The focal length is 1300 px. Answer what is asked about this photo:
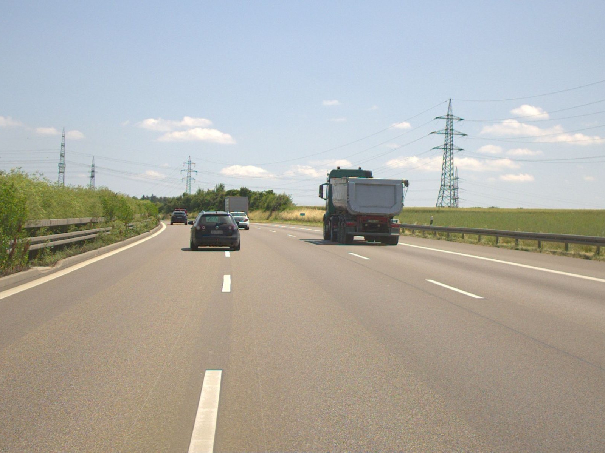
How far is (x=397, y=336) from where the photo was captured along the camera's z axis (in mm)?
16084

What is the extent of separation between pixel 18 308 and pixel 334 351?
7.22 m

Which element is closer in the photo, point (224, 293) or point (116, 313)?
point (116, 313)

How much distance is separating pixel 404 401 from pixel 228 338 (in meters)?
5.41

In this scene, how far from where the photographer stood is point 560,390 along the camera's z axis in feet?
37.4

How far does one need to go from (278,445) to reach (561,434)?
2030 millimetres

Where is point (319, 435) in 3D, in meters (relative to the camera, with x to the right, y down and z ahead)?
(0.12, 1.44, 8.98)

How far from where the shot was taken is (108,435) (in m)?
8.90

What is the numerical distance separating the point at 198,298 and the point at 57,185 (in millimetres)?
18802

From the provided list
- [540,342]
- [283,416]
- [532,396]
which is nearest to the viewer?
[283,416]

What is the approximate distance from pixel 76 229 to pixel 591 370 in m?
30.1

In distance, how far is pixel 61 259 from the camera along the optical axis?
34331mm

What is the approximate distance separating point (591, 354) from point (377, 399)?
443 cm

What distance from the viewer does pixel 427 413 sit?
33.0ft

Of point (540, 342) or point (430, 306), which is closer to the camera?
point (540, 342)

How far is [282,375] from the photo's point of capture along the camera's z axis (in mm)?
12249

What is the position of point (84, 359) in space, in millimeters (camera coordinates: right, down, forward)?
(-2273, 1381, 13450)

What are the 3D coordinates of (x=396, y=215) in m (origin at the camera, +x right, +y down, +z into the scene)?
(4.16, -0.47, 57.71)

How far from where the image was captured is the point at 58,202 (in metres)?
37.6

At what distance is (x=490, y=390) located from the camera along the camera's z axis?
11218 millimetres

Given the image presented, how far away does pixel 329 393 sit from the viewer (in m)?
11.1

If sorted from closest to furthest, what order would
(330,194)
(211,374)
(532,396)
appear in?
(532,396)
(211,374)
(330,194)

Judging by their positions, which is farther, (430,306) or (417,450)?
(430,306)
